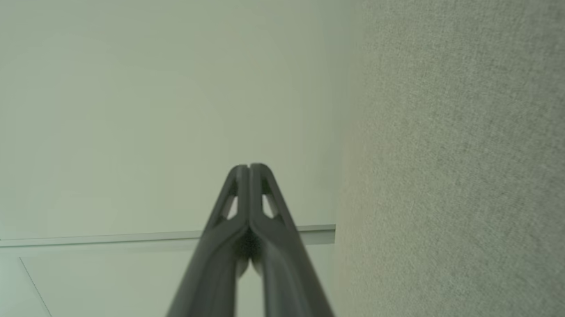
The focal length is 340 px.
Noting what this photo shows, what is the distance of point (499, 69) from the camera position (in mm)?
151

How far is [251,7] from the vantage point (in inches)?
21.48

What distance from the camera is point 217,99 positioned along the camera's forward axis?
612mm

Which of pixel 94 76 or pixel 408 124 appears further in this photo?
pixel 94 76

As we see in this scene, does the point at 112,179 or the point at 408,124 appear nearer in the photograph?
the point at 408,124

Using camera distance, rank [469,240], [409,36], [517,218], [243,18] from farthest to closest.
1. [243,18]
2. [409,36]
3. [469,240]
4. [517,218]

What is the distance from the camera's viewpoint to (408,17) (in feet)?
0.688

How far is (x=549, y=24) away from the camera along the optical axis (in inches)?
5.06

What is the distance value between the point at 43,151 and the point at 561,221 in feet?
2.487

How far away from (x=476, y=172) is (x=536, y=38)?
6.3 cm

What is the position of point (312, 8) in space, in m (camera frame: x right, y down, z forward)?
(0.049, -0.244, 0.561)

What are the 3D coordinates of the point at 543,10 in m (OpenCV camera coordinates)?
(0.093, -0.053, 0.130)

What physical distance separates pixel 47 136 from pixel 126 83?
20.5 cm

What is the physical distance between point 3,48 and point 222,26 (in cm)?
38.2

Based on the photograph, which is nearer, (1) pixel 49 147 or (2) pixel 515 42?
(2) pixel 515 42

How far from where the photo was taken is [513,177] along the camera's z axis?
153mm

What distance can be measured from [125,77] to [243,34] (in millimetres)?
222

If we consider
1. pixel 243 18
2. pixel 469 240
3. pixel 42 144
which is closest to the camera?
pixel 469 240

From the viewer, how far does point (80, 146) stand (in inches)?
24.97

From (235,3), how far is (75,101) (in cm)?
34.0

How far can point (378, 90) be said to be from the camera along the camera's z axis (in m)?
0.257

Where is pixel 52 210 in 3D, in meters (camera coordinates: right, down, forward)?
(-0.506, 0.118, 0.707)

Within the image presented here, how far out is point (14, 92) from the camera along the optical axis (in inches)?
22.22
